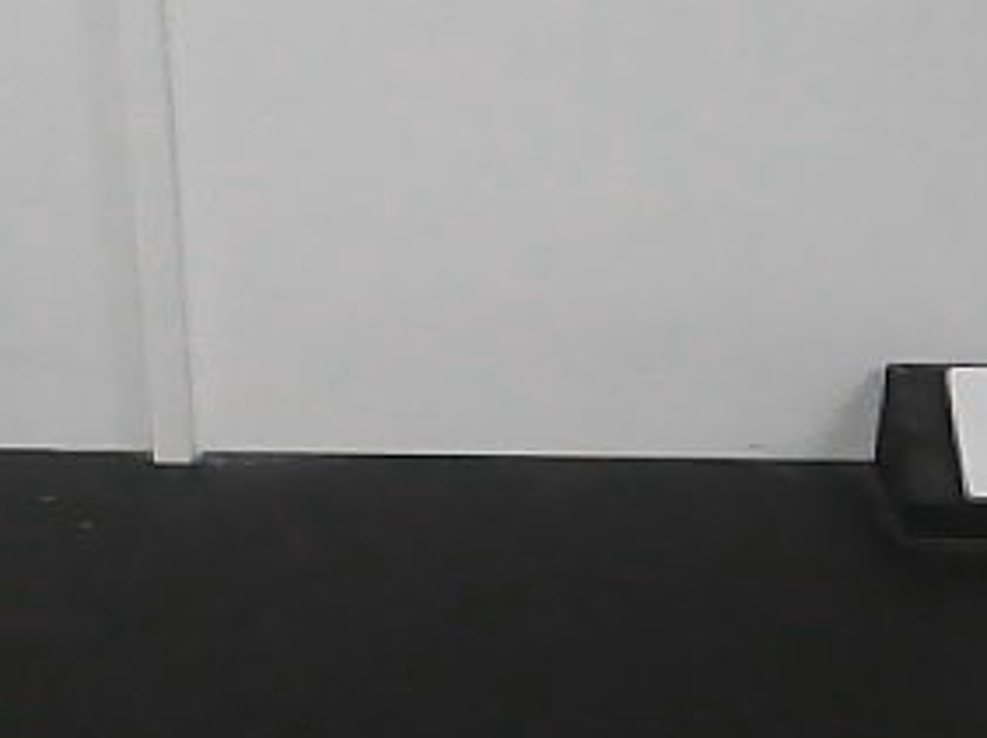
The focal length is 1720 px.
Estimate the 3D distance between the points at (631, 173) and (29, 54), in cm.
34.8
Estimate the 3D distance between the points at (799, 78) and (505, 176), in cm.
17.4
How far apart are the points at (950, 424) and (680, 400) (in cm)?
15.8
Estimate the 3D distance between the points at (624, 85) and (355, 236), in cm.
18.0
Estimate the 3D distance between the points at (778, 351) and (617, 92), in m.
0.190
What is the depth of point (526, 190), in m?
0.998
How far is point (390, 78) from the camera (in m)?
0.974
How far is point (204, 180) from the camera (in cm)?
100.5
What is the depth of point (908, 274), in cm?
101.3
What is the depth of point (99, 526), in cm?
100.7
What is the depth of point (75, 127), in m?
0.992
